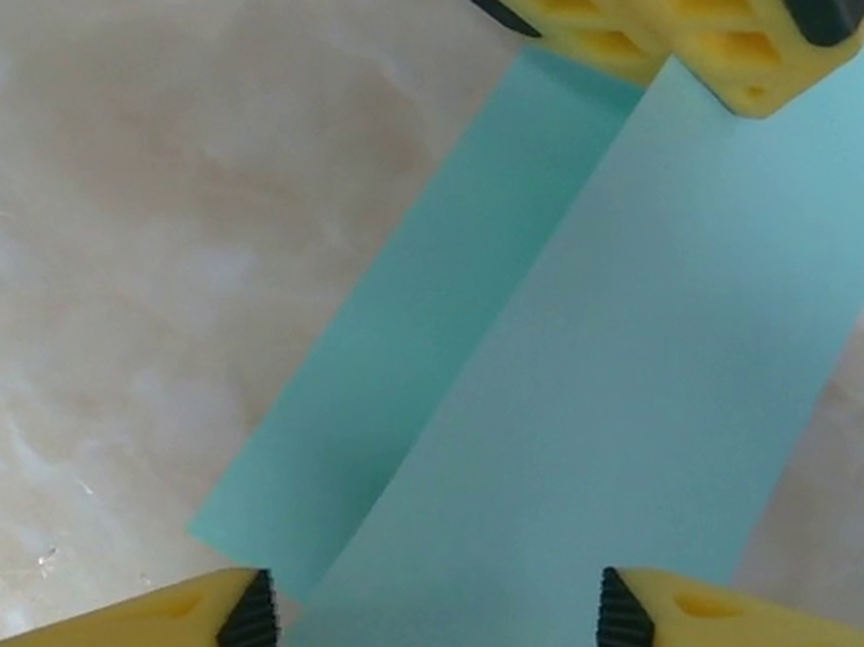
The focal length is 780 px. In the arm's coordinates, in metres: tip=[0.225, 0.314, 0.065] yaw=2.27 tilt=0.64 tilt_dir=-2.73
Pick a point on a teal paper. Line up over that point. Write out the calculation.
Teal paper: at (290, 500)
Where the gripper would land: (374, 543)
Offset right in the image ≈ -0.016 m
Offset up in the image ≈ 0.009 m
Image right, in the arm's axes = (cos(yaw), sin(yaw)) = (cos(2.27), sin(2.27)) = (-0.644, 0.765)
Image up, in the arm's axes = (-sin(yaw), cos(yaw)) = (-0.765, -0.644)
Move = offset right * image right + offset up * image up = -0.016 * (-0.644, 0.765) + 0.009 * (-0.765, -0.644) = (0.003, -0.018) m
Target = tip + move = (0.225, 0.314) + (0.003, -0.018) = (0.228, 0.296) m
Length of the move = sqrt(0.003^2 + (-0.018)^2) = 0.018 m
Lined up before moving (within 0.02 m)? 0.018 < 0.02, so yes
